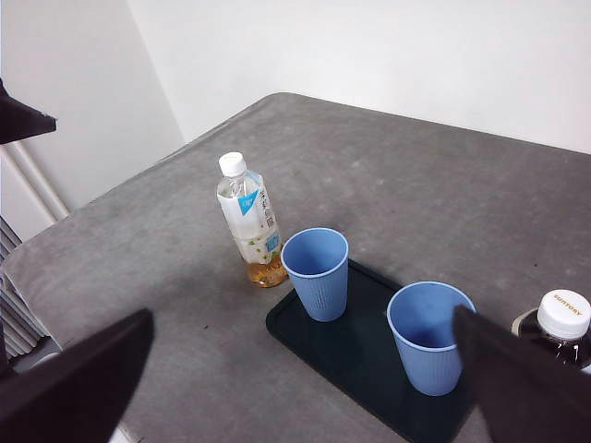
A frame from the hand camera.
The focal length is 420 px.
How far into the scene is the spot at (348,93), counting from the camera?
Around 98.7 centimeters.
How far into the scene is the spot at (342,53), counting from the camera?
Around 93.2 centimeters.
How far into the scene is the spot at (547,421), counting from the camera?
Around 8.2 centimeters.
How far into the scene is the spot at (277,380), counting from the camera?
Around 50.4 centimeters.
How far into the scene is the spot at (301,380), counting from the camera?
Around 49.9 centimeters.
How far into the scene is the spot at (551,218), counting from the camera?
Around 61.5 centimeters.
